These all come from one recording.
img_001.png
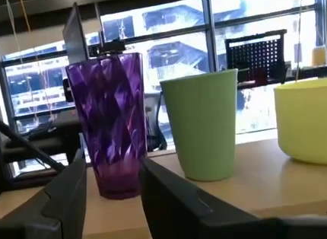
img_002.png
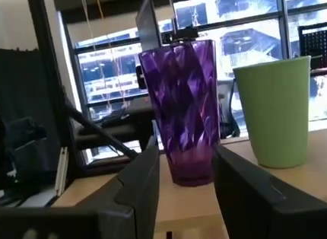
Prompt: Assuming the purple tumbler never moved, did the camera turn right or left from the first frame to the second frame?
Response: left

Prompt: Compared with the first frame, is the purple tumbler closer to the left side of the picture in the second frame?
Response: no

